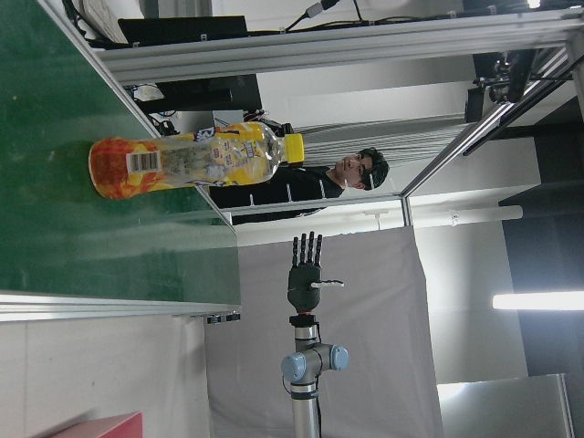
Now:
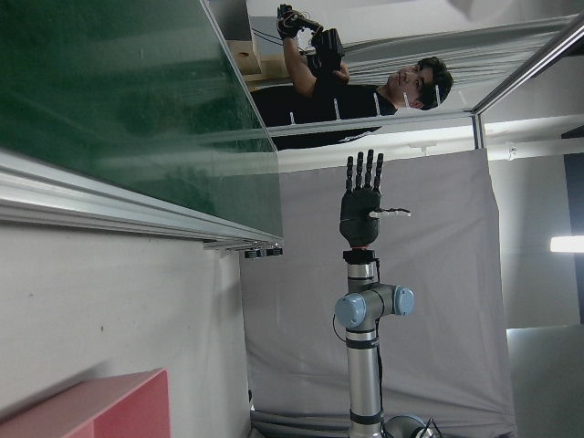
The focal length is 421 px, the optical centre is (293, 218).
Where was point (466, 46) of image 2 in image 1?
[405, 132]
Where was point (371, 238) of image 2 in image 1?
[313, 305]
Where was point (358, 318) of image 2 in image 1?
[299, 373]
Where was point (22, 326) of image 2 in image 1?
[45, 380]
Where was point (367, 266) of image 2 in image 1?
[310, 329]
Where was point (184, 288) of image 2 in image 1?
[155, 351]
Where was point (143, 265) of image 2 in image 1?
[124, 333]
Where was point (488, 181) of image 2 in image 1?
[415, 252]
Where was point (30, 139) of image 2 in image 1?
[96, 290]
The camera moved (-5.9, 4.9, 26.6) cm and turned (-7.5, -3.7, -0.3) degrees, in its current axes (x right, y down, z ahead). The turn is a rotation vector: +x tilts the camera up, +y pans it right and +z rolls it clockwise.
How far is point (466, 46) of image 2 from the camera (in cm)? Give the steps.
In image 1: (405, 132)
Lens distortion: small
With the camera's turn undone = (405, 132) rotated by (7.5, 3.7, 0.3) degrees = (440, 71)
Shift in x = 440 − 466 = -26 px
Pixels from centre = 440 − 293 = 147 px
Depth = (focal length × move right − pixels from centre × move ahead) ÷ shift = (421 × (-5.9) − 147 × 26.6) ÷ (-26) = (-2483.9 − 3910.2) ÷ (-26) = -6394.1 ÷ (-26) = 245.9 cm
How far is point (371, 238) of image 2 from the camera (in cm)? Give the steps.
In image 1: (313, 305)
Lens distortion: small
With the camera's turn undone = (313, 305) rotated by (7.5, 3.7, 0.3) degrees = (339, 249)
Shift in x = 339 − 371 = -32 px
Pixels from centre = 339 − 293 = 46 px
Depth = (focal length × move right − pixels from centre × move ahead) ÷ shift = (421 × (-5.9) − 46 × 26.6) ÷ (-32) = (-2483.9 − 1223.6) ÷ (-32) = -3707.5 ÷ (-32) = 115.9 cm
